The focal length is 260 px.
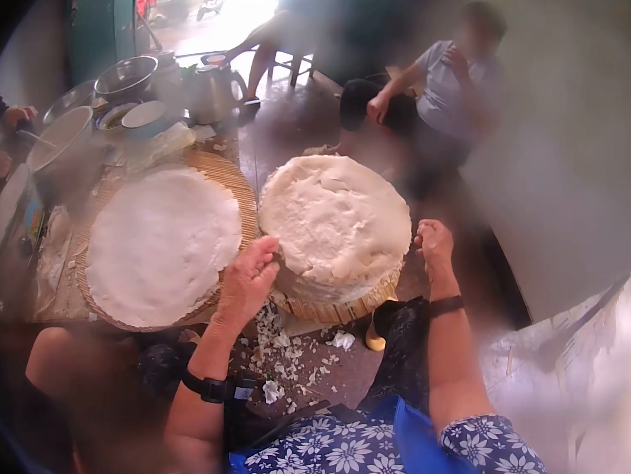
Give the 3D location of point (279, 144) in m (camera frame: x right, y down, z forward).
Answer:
(-0.211, -0.516, 1.367)

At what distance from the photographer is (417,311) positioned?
1.384 feet

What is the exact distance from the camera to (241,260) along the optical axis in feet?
1.11

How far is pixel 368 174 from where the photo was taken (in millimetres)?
654

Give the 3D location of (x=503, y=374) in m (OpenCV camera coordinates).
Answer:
(0.868, 0.661, 0.839)

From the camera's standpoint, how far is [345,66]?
1846mm

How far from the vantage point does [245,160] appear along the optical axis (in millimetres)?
1229

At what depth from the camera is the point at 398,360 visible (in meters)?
0.45

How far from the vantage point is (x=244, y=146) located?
4.177 ft

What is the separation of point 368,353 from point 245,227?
65.3cm

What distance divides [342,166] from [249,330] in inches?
24.15

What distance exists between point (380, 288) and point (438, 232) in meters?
0.28

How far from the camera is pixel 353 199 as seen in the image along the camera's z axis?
1.983ft

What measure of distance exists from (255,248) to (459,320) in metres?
0.34

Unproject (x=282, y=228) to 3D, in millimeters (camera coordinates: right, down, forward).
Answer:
(-71, -19, 548)

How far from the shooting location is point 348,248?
55.0 cm

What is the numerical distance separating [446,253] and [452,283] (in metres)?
0.07

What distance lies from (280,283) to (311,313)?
0.361 ft
